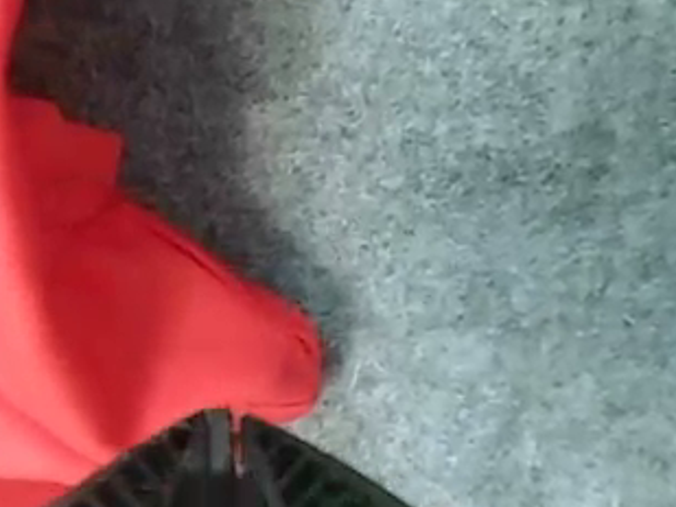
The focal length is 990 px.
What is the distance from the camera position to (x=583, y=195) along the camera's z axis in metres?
0.18

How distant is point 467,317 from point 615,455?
0.04 m

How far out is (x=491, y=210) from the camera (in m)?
0.18

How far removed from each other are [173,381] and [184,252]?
2.3cm

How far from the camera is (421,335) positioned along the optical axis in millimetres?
186

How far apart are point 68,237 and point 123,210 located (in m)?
0.01

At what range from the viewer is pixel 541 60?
0.18 metres

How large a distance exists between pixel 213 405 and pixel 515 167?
2.71 inches

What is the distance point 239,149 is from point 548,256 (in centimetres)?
6.1

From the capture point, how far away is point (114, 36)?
19.0 centimetres

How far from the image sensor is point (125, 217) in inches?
6.67

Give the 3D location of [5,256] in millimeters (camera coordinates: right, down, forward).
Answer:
(-46, 0, 135)

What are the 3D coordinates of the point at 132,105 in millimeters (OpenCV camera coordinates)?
(-40, -29, 191)

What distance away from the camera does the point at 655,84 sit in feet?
0.57

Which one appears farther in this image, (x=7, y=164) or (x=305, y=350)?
(x=305, y=350)

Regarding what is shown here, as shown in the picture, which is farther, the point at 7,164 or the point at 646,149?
the point at 646,149

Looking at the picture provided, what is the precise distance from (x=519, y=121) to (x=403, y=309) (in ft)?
0.13

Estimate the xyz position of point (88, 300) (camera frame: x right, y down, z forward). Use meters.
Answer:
(-0.040, 0.007, 0.154)

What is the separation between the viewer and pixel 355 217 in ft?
0.61

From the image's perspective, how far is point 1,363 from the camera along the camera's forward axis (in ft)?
0.48

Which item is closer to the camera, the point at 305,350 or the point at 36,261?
the point at 36,261
